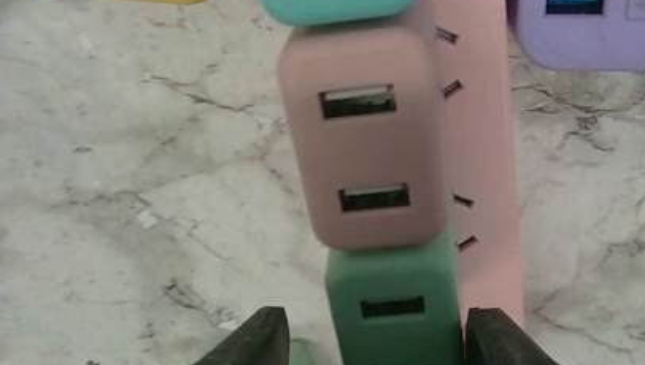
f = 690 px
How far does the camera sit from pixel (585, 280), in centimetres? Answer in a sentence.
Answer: From where the picture was taken, pixel (585, 280) is about 20.9 centimeters away.
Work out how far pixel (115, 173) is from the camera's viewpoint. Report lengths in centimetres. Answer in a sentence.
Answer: In camera coordinates, pixel (115, 173) has a depth of 21.2 centimeters.
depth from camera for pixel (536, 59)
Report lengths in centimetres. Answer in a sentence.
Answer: The camera is separated from pixel (536, 59) by 15.1 centimeters.
